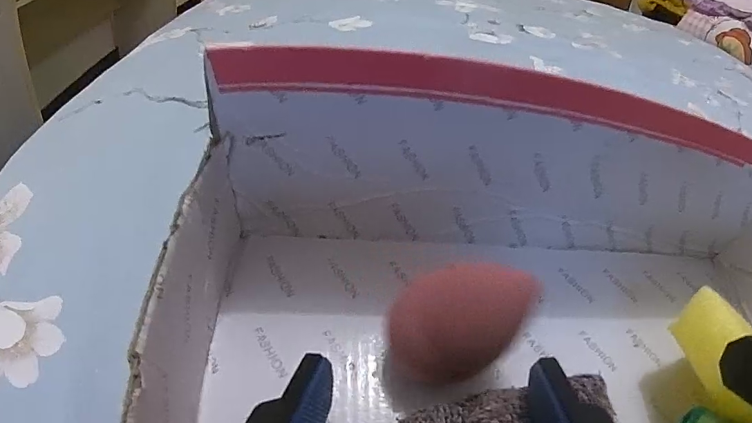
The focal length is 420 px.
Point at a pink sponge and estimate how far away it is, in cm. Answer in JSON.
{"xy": [456, 323], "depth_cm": 12.6}
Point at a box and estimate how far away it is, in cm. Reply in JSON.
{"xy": [501, 169], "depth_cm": 16.7}
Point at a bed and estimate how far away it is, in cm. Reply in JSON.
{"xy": [65, 225], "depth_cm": 17.1}
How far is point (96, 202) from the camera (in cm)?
18.8
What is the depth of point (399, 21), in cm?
49.1
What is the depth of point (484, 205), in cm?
18.2
